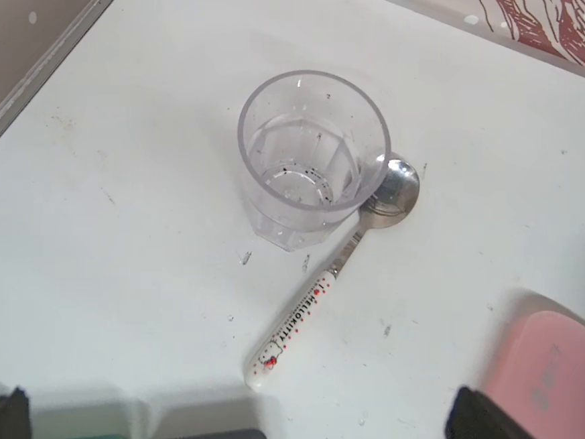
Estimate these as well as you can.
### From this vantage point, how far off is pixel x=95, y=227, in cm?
Around 29.9 cm

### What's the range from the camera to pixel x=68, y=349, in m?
Around 0.271 m

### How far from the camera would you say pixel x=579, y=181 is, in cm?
Around 37.2 cm

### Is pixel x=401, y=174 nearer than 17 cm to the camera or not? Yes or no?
No

